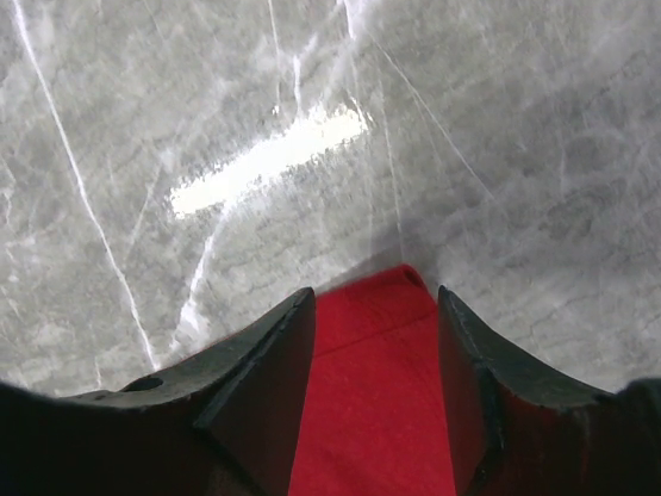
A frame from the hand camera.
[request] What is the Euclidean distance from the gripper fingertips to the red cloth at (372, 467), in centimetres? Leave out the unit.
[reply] 9.3
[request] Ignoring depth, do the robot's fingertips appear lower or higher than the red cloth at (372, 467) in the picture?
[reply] higher
